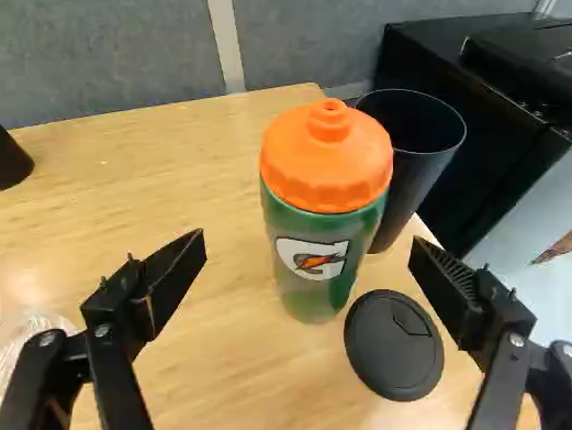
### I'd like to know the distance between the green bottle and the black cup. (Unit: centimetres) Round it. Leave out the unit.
17

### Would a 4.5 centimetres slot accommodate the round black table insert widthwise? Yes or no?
No.

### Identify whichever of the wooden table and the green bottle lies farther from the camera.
wooden table

